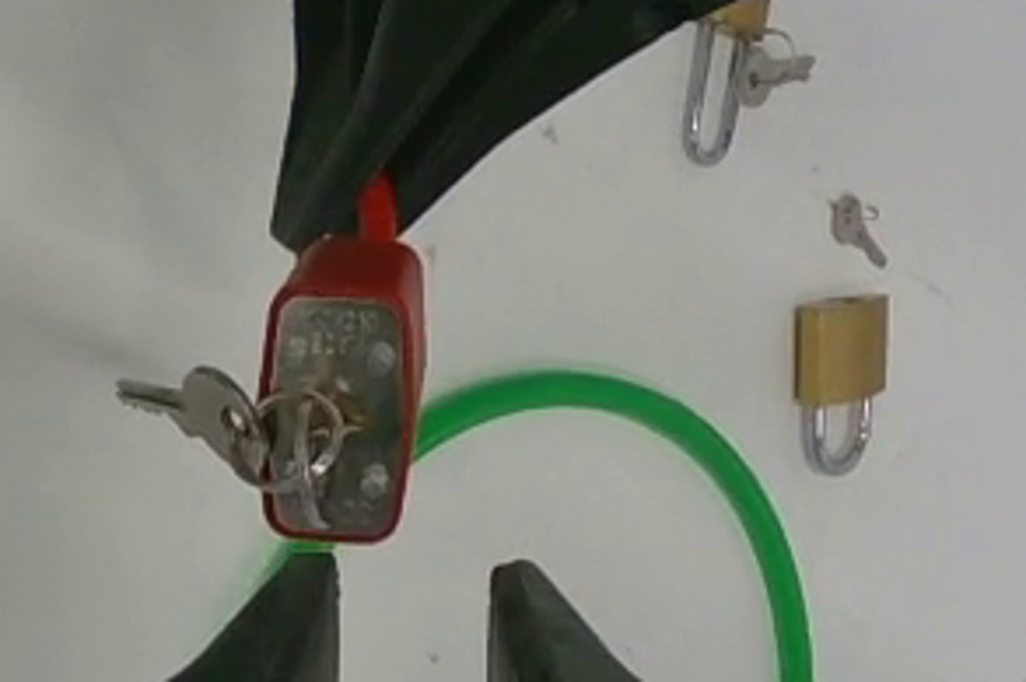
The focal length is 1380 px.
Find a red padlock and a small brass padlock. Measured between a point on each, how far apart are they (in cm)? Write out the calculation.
Red padlock: pixel (344, 341), depth ≈ 16.5 cm
Small brass padlock: pixel (842, 337), depth ≈ 53.6 cm
Offset across the image ≈ 17.7 cm
Depth offset = 53.6 − 16.5 = 37.1 cm
Distance = √(offset across the image² + depth offset²) = √(17.7² + 37.1²) = 41.1 cm
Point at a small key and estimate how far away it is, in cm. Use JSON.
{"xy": [211, 407], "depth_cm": 17.4}
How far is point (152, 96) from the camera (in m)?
0.352
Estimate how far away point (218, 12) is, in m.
0.361
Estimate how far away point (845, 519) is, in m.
0.579
